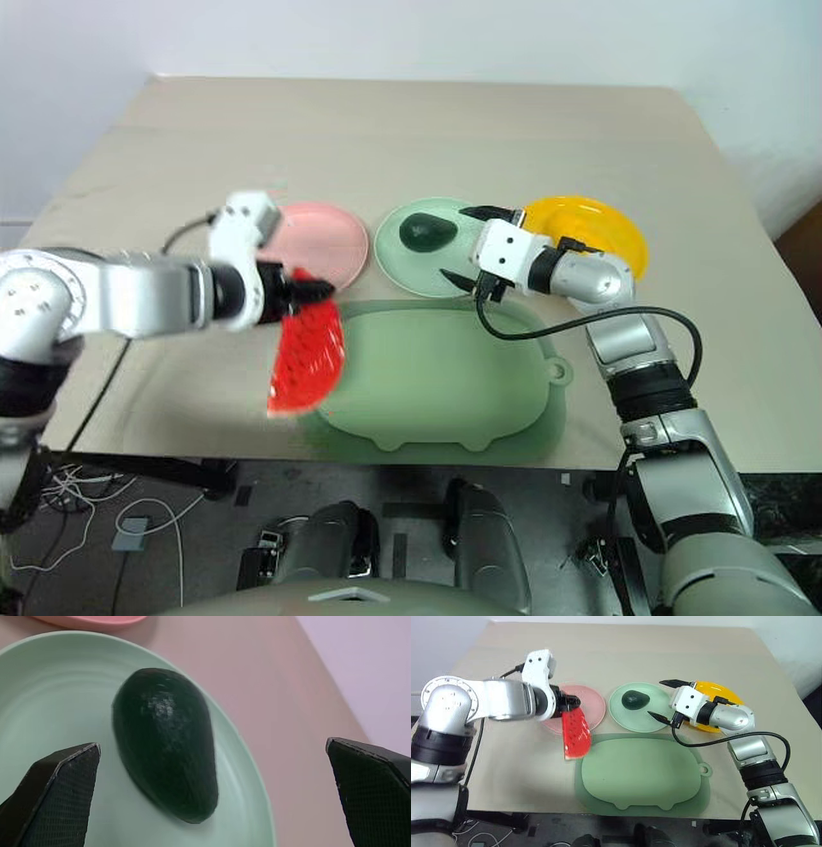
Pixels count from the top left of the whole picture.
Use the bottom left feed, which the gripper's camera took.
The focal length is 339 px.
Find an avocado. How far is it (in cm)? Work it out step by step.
Pixel: (166, 744)
Endpoints: (156, 668), (171, 816)
Span in pixels = sqrt((171 - 156)^2 + (816 - 668)^2) = 149 px
Actual span: about 8.2 cm
Depth = focal length * actual span / span in pixels = 339 * 8.2 / 149 = 18.7 cm
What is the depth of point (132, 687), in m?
0.179
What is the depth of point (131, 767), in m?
0.182
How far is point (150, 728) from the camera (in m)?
0.170
